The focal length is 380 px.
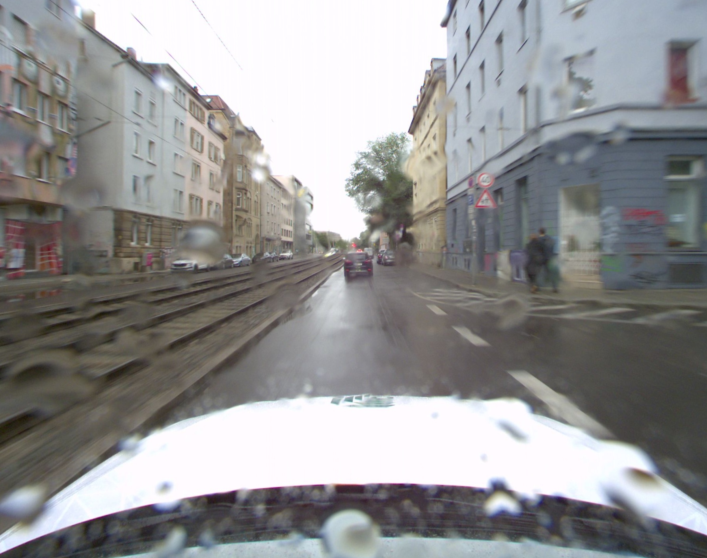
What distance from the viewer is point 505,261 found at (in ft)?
49.5

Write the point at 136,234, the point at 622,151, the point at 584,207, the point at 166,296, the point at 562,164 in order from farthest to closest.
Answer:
the point at 136,234 > the point at 166,296 > the point at 584,207 > the point at 562,164 > the point at 622,151

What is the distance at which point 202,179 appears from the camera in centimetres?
3921

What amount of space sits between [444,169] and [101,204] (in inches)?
981

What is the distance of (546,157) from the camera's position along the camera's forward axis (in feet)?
40.0

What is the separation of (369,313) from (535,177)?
782 cm

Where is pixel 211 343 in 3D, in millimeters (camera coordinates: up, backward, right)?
(-1076, -6619, -2410)

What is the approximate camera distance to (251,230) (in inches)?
2286

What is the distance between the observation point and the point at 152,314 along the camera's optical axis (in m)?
9.53

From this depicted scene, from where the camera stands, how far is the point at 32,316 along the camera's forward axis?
883 cm

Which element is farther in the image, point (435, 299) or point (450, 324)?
point (435, 299)

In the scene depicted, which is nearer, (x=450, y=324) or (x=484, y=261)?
(x=450, y=324)

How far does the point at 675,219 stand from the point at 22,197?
93.3 feet

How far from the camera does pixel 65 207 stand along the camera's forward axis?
87.0 ft

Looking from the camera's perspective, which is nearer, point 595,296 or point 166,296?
point 595,296

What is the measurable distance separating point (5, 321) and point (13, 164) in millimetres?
16615

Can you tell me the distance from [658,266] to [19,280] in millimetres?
28256

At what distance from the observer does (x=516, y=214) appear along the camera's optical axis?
47.7 feet

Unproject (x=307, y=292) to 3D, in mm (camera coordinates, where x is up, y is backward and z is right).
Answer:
(-460, -13687, -1618)

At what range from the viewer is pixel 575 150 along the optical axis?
37.9 ft

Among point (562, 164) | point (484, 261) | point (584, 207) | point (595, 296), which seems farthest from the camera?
point (484, 261)

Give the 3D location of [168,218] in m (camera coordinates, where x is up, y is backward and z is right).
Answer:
(5.19, -32.51, -15.81)

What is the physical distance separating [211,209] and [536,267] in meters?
38.7
